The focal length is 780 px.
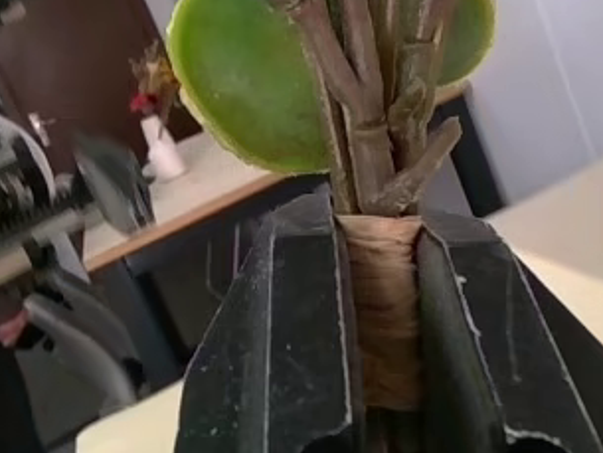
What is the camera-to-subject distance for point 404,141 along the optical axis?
93mm

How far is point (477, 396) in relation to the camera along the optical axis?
0.210ft

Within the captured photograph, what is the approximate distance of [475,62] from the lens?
0.332 ft

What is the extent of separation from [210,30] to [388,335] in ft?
0.15

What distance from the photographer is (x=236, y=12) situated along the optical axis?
99mm

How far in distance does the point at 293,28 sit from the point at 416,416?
48mm

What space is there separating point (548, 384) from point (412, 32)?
44 millimetres

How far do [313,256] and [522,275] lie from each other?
0.02m

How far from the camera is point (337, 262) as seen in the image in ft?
0.25

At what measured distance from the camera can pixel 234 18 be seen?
3.92 inches

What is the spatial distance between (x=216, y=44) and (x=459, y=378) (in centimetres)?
5.6

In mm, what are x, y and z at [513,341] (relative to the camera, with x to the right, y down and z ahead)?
(18, 10, 67)

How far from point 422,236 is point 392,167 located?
1.2 centimetres

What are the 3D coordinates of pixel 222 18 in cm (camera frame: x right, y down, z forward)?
(-1.0, -2.7, 10.0)

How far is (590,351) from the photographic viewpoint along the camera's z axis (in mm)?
69

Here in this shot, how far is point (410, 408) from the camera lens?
8.0cm

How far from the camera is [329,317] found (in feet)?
0.22

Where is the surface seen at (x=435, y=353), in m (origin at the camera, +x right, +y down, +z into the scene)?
(0.013, 0.012, 0.075)
